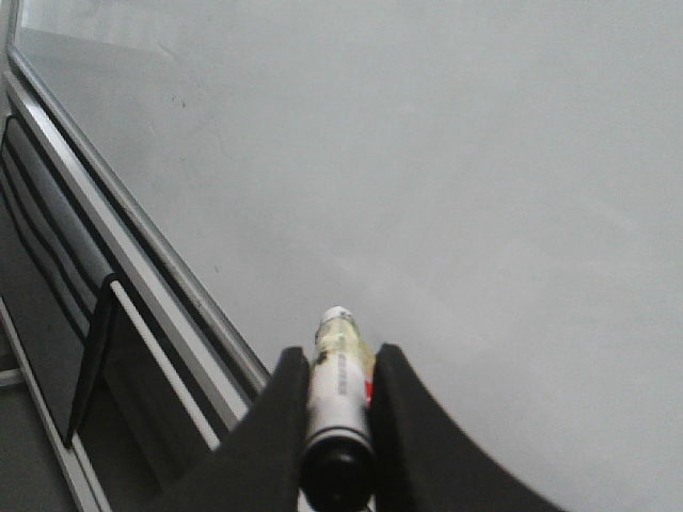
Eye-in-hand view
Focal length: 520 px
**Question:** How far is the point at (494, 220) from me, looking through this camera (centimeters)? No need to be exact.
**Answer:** 25 cm

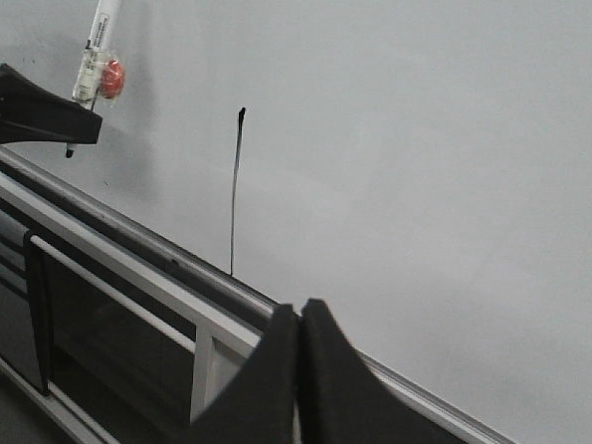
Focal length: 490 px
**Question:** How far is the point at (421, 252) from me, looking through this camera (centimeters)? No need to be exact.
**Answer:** 31 cm

